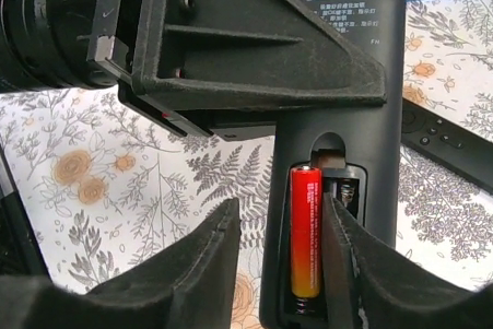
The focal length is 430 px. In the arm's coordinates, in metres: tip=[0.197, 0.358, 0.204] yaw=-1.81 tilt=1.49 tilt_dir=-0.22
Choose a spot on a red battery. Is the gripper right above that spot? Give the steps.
Red battery: pixel (305, 231)
Spot straight below the gripper: (281, 210)
Offset right in the image ≈ 0.009 m
Offset up in the image ≈ -0.010 m
Image right, in the arm's axes = (cos(yaw), sin(yaw)) = (cos(-1.81), sin(-1.81)) = (-0.237, -0.972)
Image up, in the arm's axes = (-sin(yaw), cos(yaw)) = (0.972, -0.237)
Move = offset right × image right + offset up × image up = 0.009 × (-0.237, -0.972) + (-0.010) × (0.972, -0.237) = (-0.012, -0.006) m
Goal = tip + move = (0.197, 0.358) + (-0.012, -0.006) = (0.185, 0.352) m
Distance to move = √((-0.012)² + (-0.006)²) = 0.013 m
Lined up (within 0.02 m)? 0.013 < 0.02, so yes
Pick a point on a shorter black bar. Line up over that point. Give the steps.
Shorter black bar: pixel (470, 154)
Spot straight below the gripper: (281, 210)
Offset right in the image ≈ 0.123 m
Offset up in the image ≈ 0.128 m
Image right, in the arm's axes = (cos(yaw), sin(yaw)) = (cos(-1.81), sin(-1.81)) = (-0.237, -0.972)
Image up, in the arm's axes = (-sin(yaw), cos(yaw)) = (0.972, -0.237)
Move = offset right × image right + offset up × image up = 0.123 × (-0.237, -0.972) + 0.128 × (0.972, -0.237) = (0.095, -0.150) m
Goal = tip + move = (0.197, 0.358) + (0.095, -0.150) = (0.292, 0.208) m
Distance to move = √(0.095² + (-0.150)²) = 0.178 m
Lined up already (within 0.02 m)? 0.178 ≥ 0.02, so no
